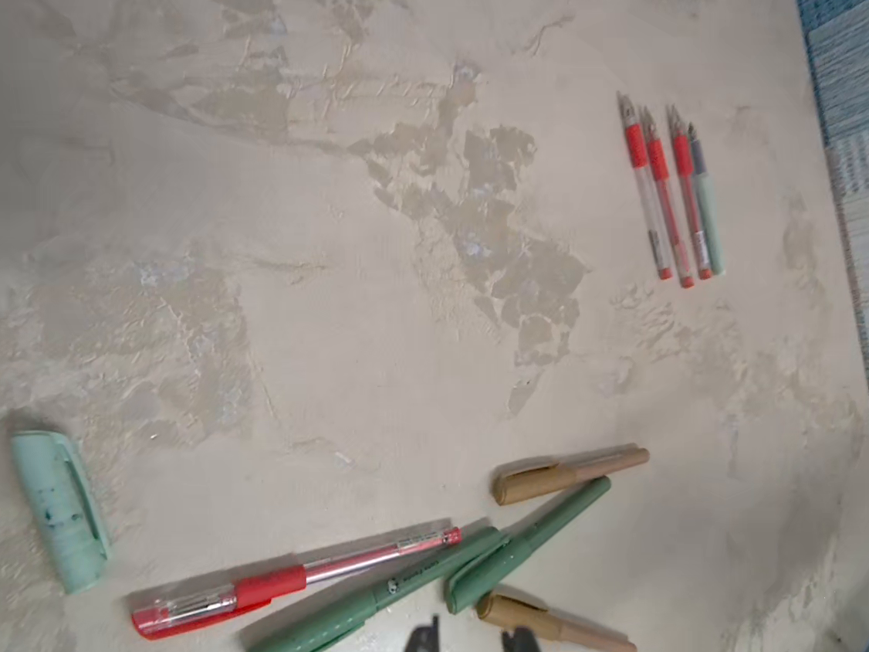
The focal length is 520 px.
**Length of the straight line joining the capped red pen near (x=292, y=581) and the pale mint pen cap near (x=62, y=511), in millimeters? Tell me briefly.**
approx 91 mm

**Do you think the capped red pen or the pale mint pen cap is closer to the camera? Tell me briefly.**
The nearer one is the pale mint pen cap.

**What is the true length of the pale mint pen cap, not its size in pixels, in millimeters? Tell me briefly.**
56 mm end to end.

